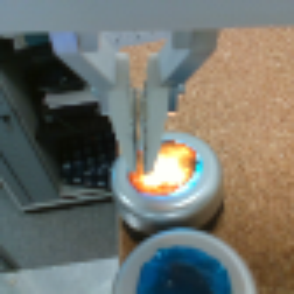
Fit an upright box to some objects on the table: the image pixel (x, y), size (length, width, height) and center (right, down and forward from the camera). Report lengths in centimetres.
1. silver metal burner: [197, 201]; [6.4, 5.8, 4.0]; [1.4, 2.9, 22.7] cm

